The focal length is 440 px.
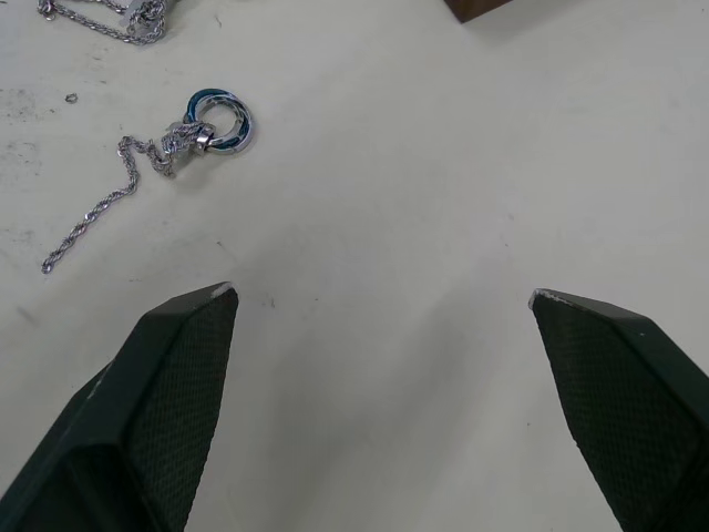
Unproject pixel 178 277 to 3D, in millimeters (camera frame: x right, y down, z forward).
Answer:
(-53, 4, 131)

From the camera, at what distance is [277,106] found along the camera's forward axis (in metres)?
0.15

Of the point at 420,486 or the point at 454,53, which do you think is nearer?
the point at 420,486

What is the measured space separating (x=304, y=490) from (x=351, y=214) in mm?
83

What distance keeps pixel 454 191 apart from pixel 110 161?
4.43 inches

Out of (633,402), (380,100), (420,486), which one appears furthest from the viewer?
(380,100)

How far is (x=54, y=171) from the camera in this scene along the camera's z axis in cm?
13.2

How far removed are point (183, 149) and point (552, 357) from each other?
12.1 centimetres

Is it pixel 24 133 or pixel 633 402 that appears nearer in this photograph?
pixel 633 402

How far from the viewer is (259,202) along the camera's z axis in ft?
0.46

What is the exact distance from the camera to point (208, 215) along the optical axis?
0.14m

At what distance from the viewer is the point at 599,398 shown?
0.251ft

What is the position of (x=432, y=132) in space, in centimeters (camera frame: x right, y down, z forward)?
(2.8, -4.7, 15.3)

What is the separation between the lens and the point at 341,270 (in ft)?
0.46

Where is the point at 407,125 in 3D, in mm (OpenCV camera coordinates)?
(19, -49, 152)

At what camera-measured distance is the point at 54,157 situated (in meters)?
0.13

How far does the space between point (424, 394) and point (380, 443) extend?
20mm

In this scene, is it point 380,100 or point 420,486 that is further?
point 380,100

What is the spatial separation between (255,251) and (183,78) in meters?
0.06

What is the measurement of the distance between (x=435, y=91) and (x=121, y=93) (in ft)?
0.35

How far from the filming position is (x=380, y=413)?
131 mm

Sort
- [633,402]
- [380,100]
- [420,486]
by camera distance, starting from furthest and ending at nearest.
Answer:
[380,100] > [420,486] > [633,402]

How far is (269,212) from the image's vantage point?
139 mm
